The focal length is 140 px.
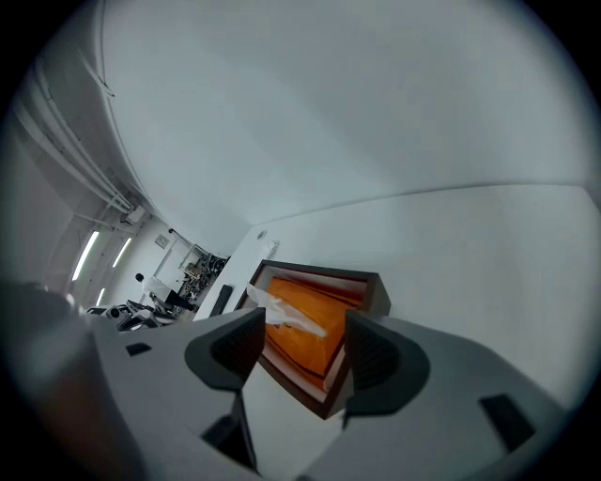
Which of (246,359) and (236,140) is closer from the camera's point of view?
(246,359)

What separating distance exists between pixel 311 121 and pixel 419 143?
0.718ft

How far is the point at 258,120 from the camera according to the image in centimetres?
28.0

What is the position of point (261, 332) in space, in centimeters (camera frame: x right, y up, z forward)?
(-2.8, -6.3, 8.8)

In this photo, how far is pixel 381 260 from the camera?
242mm

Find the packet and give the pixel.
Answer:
(309, 305)

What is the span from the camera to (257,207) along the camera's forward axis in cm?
61.7

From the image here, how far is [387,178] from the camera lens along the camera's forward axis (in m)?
0.283

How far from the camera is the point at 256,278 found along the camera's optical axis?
0.830ft

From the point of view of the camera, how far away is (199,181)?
0.627 metres

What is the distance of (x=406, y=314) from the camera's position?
164mm

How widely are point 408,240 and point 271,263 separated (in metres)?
0.256

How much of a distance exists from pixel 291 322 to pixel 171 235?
5.614 meters

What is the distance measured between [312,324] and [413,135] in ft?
1.145

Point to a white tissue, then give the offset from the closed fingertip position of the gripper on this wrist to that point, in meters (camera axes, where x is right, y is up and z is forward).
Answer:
(281, 316), offset (-0.021, -0.043, 0.066)

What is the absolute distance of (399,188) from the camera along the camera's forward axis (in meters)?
0.287

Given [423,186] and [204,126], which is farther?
[204,126]

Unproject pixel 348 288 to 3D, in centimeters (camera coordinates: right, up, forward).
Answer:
(5.6, -5.6, 16.2)
